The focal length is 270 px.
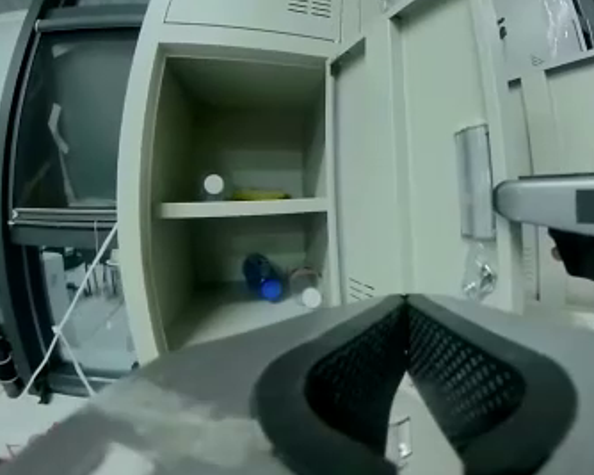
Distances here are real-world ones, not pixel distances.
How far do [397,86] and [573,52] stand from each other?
1.01 meters

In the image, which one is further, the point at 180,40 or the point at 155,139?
the point at 155,139

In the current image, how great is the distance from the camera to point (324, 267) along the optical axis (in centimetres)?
54.1

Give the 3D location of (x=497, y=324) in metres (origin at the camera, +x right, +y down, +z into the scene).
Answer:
(0.062, 0.033, 0.074)

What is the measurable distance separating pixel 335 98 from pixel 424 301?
1.084 ft

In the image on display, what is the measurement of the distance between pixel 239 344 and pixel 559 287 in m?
0.47

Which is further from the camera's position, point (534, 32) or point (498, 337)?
point (534, 32)

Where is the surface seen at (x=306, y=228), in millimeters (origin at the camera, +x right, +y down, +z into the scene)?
(24, -22, 719)

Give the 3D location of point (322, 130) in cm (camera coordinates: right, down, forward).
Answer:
(4.1, -19.7, 48.1)

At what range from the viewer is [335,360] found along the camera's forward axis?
0.08 m

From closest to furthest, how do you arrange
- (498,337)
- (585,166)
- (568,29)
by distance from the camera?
(498,337), (585,166), (568,29)

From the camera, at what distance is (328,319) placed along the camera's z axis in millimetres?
99

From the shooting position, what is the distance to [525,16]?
352 millimetres

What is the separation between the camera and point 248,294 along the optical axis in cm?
65.4

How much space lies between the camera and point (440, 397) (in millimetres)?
88

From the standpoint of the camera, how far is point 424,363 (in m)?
0.10

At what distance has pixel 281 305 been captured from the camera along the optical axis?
1.875 feet

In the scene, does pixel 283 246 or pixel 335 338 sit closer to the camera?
pixel 335 338

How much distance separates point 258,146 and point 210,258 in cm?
31.6

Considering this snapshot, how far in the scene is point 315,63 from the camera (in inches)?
13.86

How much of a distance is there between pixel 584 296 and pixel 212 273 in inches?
31.26

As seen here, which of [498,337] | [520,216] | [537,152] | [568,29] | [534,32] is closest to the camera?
[498,337]

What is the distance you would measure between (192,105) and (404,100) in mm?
546
